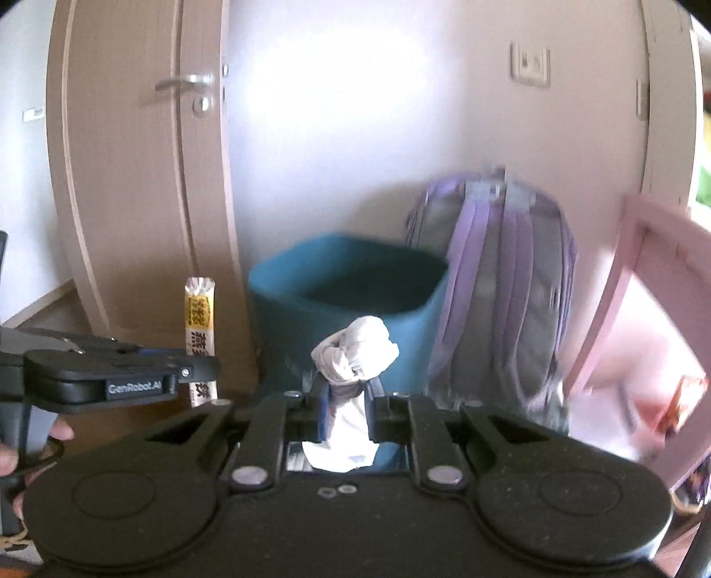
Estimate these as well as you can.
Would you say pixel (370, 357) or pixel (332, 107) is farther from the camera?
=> Probably pixel (332, 107).
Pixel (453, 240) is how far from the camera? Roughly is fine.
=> About 22 inches.
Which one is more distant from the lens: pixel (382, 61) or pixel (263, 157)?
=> Pixel (263, 157) is farther.
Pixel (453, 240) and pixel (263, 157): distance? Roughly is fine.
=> About 20 inches.
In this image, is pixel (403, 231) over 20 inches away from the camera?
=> Yep.
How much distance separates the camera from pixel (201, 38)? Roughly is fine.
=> 21 inches or so.
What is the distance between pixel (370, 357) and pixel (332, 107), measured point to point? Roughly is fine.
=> Around 27 inches.
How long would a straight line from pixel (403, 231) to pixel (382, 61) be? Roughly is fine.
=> Around 15 inches, point to point.
